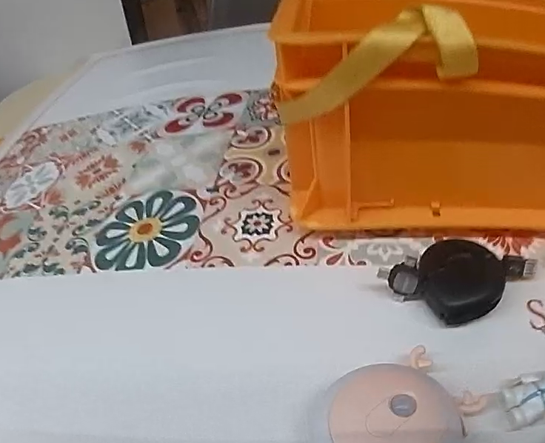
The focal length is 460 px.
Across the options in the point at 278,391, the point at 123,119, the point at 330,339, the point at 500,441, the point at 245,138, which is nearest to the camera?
the point at 500,441

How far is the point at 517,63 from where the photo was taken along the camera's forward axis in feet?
0.708

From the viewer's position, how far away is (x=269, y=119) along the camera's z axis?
466 mm

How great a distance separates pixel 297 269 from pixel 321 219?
0.123 ft

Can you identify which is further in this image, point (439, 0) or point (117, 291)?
point (439, 0)

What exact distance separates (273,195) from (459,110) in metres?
0.164

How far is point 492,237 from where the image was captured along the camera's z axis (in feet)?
0.980

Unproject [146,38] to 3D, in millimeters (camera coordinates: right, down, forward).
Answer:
(-415, -611, 1368)

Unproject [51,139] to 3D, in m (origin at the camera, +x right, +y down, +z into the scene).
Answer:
(-0.288, -0.120, 0.544)

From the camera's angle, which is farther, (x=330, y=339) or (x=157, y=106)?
(x=157, y=106)

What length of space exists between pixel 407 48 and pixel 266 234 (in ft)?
0.545

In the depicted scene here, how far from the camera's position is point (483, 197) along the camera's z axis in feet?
0.960

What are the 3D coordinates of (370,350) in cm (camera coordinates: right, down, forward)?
(5.5, 7.2, 24.4)

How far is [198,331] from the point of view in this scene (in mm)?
271

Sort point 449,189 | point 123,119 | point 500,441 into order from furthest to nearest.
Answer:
point 123,119 → point 449,189 → point 500,441

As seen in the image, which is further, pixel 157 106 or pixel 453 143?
pixel 157 106

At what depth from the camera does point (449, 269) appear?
25.2 cm

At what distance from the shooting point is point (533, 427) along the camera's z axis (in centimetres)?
19.1

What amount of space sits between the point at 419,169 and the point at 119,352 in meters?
0.224

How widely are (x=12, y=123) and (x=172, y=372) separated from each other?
1.430 meters

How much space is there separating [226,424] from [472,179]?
0.219 meters

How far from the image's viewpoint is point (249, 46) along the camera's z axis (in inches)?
26.55

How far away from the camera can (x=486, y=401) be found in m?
0.208
